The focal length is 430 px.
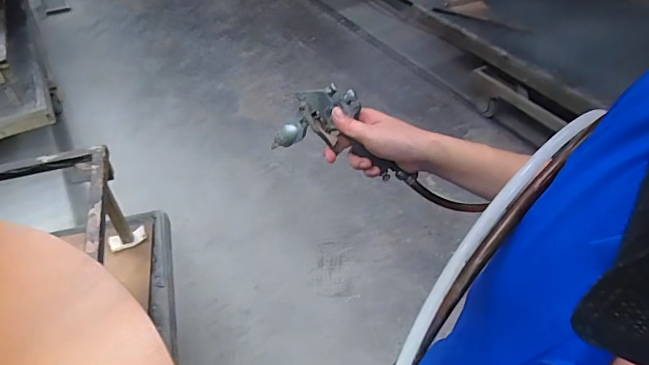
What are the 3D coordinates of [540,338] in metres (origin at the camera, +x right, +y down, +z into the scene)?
(0.126, 0.091, 0.254)

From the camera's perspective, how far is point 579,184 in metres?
0.282

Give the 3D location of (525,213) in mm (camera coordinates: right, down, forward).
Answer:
(149, 23, 322)

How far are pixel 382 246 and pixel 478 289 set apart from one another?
1.450 meters

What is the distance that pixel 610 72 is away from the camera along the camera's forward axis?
1.927 metres

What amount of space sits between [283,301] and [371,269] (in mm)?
361

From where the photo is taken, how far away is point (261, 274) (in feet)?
5.836

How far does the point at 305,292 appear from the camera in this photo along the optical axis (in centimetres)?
164.2

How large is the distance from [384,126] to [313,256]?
1.320 meters

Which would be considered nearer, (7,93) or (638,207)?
(638,207)

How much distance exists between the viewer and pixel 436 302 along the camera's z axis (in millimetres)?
324

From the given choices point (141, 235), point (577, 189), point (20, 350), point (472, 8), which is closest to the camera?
point (577, 189)

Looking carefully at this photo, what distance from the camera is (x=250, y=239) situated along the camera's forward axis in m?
1.905

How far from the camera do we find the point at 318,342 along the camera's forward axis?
153.0 centimetres

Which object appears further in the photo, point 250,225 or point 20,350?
point 250,225

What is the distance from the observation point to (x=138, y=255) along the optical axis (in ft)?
4.024

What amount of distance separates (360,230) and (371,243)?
0.279ft

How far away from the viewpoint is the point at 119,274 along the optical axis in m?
1.196

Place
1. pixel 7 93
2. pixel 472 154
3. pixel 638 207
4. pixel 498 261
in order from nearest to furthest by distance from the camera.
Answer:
pixel 638 207 < pixel 498 261 < pixel 472 154 < pixel 7 93

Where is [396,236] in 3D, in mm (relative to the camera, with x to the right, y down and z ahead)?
(300, 226, 1802)

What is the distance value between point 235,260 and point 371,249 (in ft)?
1.883

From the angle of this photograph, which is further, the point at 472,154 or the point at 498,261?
the point at 472,154

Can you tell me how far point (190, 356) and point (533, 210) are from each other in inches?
53.79
